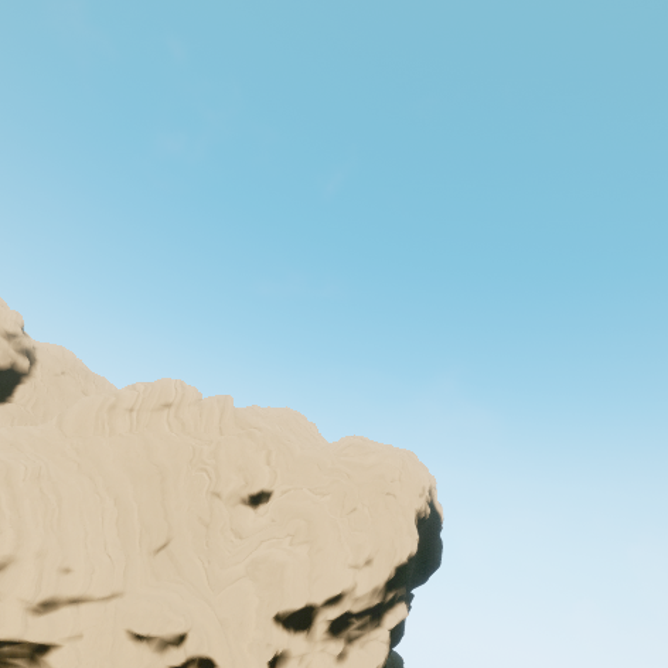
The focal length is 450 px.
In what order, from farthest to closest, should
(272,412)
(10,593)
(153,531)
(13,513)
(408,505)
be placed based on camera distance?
(272,412), (408,505), (153,531), (13,513), (10,593)

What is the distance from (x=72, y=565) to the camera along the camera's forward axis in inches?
1178

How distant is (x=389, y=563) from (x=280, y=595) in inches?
313

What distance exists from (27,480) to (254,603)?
16.7m

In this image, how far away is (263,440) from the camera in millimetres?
42328

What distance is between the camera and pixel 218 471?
39668 millimetres

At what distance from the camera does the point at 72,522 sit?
31.6 meters

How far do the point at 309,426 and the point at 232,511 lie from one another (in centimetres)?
2693

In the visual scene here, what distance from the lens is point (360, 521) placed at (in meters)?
36.0

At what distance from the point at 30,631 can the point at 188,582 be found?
336 inches

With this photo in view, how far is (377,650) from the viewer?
3252 cm

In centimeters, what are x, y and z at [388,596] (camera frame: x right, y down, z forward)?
(415, 1878, 3383)

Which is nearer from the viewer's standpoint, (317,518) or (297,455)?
(317,518)

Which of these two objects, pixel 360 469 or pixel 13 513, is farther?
pixel 360 469

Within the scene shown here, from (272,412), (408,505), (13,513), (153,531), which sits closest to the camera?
(13,513)

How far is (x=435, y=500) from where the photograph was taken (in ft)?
151

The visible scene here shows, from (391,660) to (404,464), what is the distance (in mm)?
37212

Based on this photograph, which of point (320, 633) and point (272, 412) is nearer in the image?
point (320, 633)

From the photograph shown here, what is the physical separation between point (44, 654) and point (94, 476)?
10950mm

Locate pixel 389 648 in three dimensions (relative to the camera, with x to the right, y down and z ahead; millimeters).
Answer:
(4190, 22128, 33535)

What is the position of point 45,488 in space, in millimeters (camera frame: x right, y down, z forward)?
(-18502, 10053, 32357)

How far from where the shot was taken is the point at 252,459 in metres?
40.8

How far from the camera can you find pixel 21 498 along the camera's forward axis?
101ft
